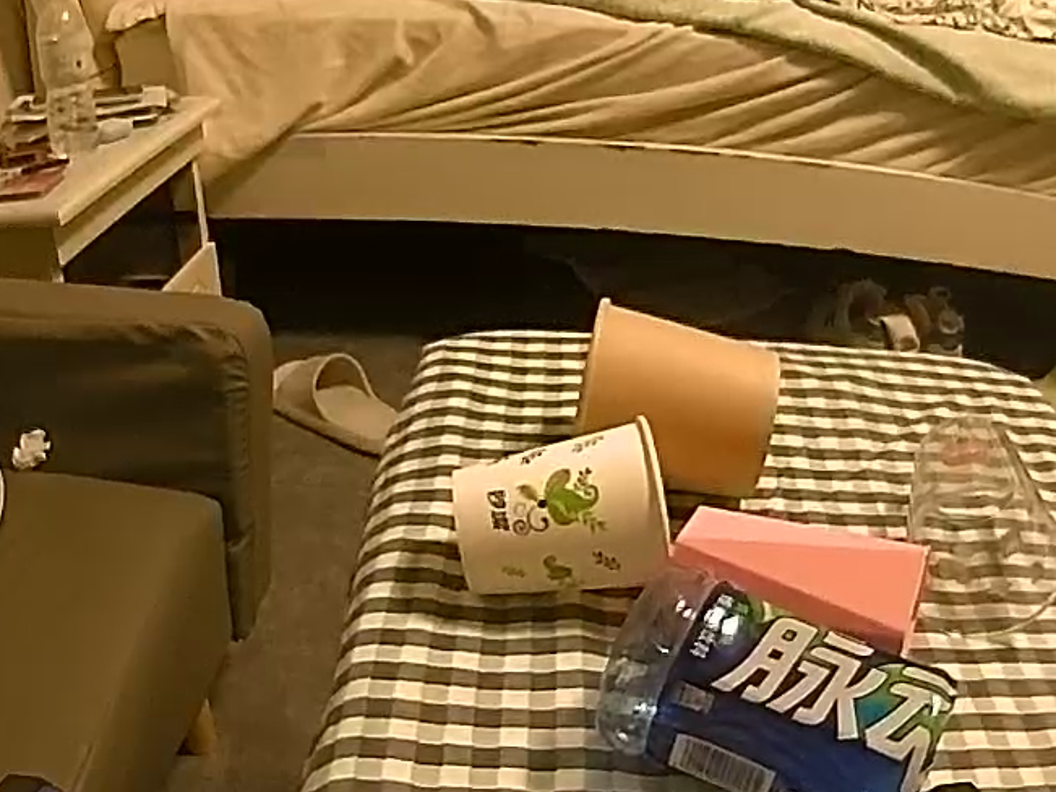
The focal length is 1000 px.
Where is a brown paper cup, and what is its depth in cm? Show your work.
Pixel: (708, 393)
Opposite edges: (585, 378), (770, 433)
Apparent size = √((770 − 585)² + (433 − 378)²) = 193 px
True size ≈ 8.7 cm
Distance from the camera = focal length × true size / apparent size = 1000 × 8.7 / 193 = 45.1 cm
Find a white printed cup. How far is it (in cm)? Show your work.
Pixel: (573, 510)
Opposite edges: (458, 544), (664, 495)
Apparent size = √((664 − 458)² + (544 − 495)²) = 212 px
True size ≈ 8.0 cm
Distance from the camera = focal length × true size / apparent size = 1000 × 8.0 / 212 = 37.7 cm
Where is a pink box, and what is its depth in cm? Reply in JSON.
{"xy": [852, 583], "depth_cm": 34.1}
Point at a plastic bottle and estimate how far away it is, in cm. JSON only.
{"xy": [727, 685], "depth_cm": 29.8}
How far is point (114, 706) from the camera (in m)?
0.651
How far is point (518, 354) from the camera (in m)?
0.584
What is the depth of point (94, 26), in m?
1.355
